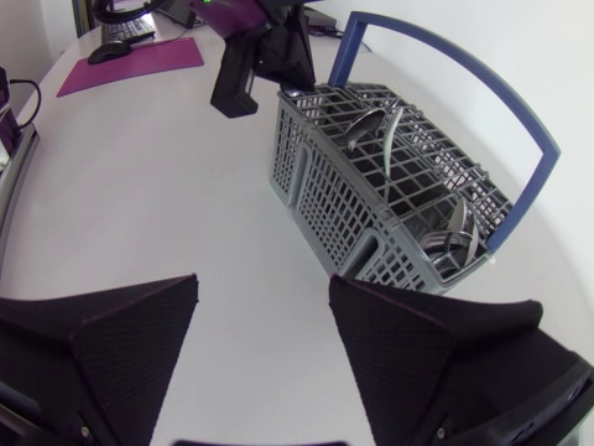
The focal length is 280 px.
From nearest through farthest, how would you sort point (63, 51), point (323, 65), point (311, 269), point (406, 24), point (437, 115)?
point (406, 24) < point (311, 269) < point (437, 115) < point (323, 65) < point (63, 51)

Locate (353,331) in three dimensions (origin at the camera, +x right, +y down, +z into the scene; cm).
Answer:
(2.0, 3.8, 9.3)

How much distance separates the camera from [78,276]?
216 millimetres

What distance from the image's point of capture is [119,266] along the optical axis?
0.235m

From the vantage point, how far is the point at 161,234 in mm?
266

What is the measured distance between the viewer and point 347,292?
0.100 metres

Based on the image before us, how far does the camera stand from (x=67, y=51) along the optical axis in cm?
56.6

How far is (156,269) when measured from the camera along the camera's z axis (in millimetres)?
243

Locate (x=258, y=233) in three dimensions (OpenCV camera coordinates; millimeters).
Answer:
(-40, 11, 290)

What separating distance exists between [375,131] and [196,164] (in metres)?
0.225

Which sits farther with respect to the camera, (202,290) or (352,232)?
(202,290)

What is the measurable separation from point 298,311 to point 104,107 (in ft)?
1.530

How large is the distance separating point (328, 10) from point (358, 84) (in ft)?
2.954

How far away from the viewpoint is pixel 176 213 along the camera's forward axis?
0.284 meters

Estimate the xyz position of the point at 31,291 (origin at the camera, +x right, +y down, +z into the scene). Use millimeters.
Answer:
(-272, 78, 189)

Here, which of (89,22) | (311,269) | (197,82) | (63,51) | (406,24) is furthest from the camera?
(89,22)

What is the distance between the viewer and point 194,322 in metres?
0.222

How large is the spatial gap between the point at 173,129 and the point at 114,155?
0.097 m

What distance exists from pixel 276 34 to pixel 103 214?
262mm

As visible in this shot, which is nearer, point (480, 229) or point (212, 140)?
point (480, 229)

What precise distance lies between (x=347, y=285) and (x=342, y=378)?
16.2 cm

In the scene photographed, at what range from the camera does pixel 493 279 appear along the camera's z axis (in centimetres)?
30.9

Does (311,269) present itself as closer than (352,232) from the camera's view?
No
